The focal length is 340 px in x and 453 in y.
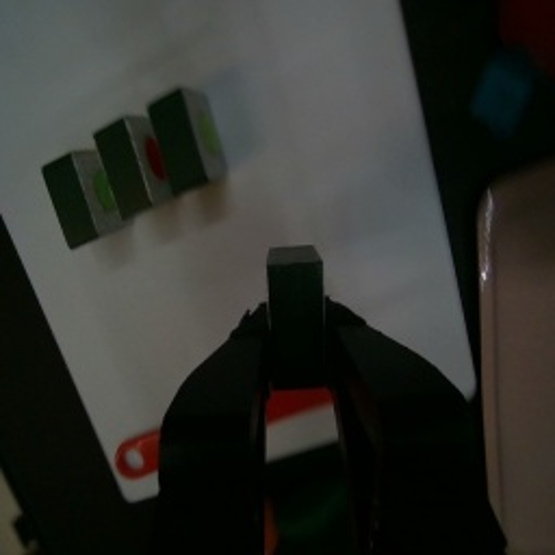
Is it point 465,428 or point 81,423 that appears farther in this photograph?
point 81,423

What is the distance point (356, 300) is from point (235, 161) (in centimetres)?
10.7

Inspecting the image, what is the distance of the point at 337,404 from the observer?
118mm

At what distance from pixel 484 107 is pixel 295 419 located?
197 mm

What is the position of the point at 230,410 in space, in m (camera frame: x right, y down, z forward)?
(-0.011, 0.022, 0.075)

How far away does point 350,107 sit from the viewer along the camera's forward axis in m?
0.21

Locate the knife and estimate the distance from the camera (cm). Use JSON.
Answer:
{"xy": [300, 404], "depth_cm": 25.4}

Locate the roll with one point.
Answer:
(135, 157)

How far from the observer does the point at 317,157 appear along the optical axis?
0.22m

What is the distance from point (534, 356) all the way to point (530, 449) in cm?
5.3

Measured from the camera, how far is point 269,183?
0.737ft

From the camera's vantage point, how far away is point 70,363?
28.7 centimetres

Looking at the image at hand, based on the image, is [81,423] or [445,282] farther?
[81,423]

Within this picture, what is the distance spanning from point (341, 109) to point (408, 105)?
0.129ft

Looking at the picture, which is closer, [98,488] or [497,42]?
[497,42]

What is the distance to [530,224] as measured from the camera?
0.20 m

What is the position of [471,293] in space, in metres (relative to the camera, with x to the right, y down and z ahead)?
(0.122, 0.007, 0.215)

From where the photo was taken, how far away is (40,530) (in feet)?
1.09

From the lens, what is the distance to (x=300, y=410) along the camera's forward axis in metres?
0.26
